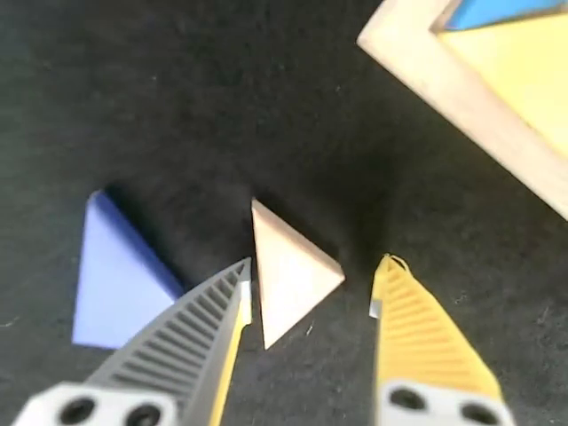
The point at column 524, row 316 vs the point at column 229, row 42: how much deeper into the scene is the first? 47 millimeters.
Next, the distance between the point at column 513, row 233 and the point at column 71, row 157. 123 millimeters.
How far from the camera would you say the point at column 333, row 129 is? 100 millimeters.
From where this photo was taken, how far away is the point at column 71, row 157? 98 millimeters.
Camera-to-point at column 513, row 233 range? 120 millimeters.
Tell me how far into the scene the point at column 69, row 317 sits, measured from the camera. 120 millimeters.
What distance is the point at column 475, row 145 from the camera at? 105 millimeters.
